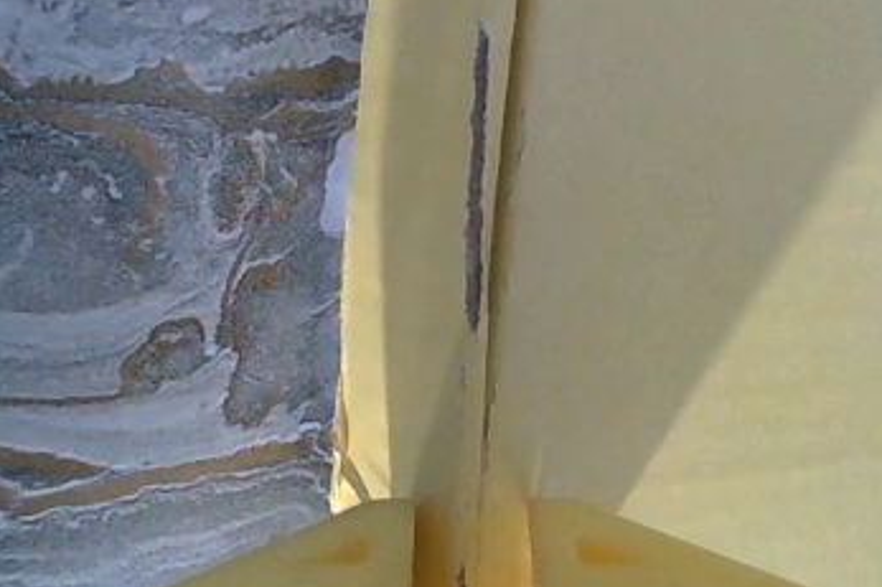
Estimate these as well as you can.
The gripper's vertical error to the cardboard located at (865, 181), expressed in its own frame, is 0.03 m up.
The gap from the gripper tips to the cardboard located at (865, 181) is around 0.06 m.
